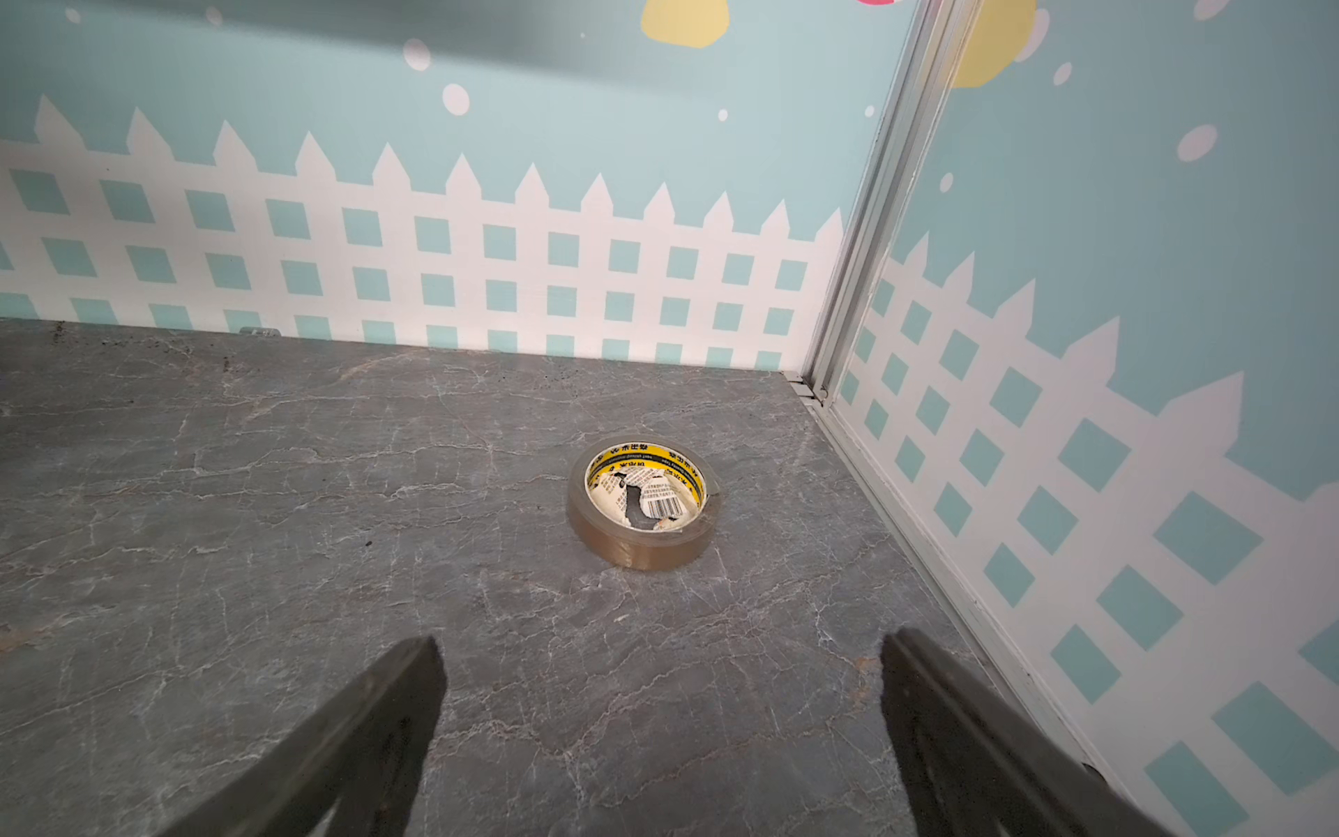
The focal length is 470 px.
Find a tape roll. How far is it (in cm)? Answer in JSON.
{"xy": [630, 547], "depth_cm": 27.1}
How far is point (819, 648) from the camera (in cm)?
25.3
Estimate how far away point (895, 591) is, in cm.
29.2
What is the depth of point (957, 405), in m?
0.383
